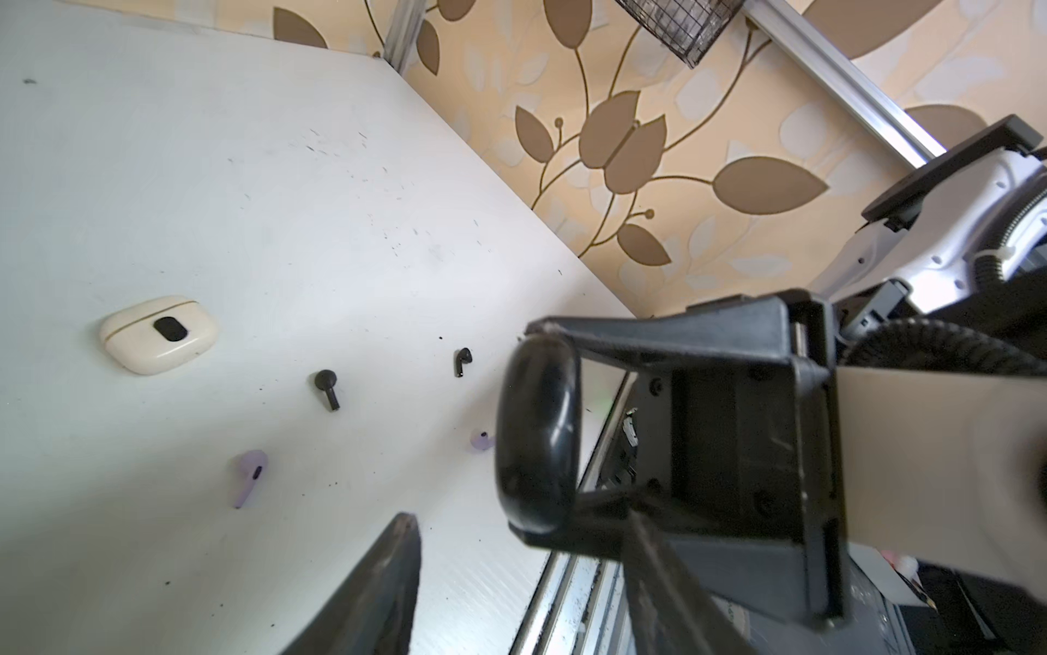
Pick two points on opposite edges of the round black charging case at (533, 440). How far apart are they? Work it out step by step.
Physical size ≈ 2.0 cm
Edge pixels: (495, 439), (579, 442)
Size in the image = √((579 − 495)² + (442 − 439)²) = 84 px
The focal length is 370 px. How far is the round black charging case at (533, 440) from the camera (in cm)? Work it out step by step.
Depth = focal length × physical size ÷ size in the image = 370 × 2.0 ÷ 84 = 8.8 cm
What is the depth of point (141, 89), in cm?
36.6
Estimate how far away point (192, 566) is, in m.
0.202
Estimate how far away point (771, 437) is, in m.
0.117
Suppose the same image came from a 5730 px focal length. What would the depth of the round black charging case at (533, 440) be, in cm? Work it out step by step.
Depth = focal length × physical size ÷ size in the image = 5730 × 2.0 ÷ 84 = 136.4 cm
